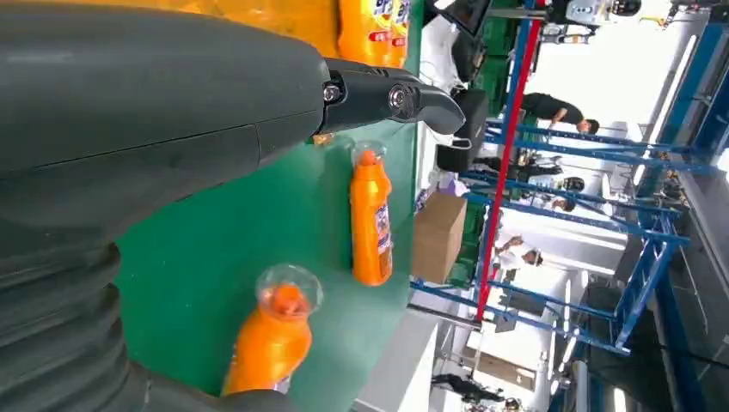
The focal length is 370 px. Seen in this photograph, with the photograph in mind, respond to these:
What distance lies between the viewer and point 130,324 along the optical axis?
0.337m

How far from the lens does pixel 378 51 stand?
1.695ft

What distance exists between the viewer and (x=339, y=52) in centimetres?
53.0
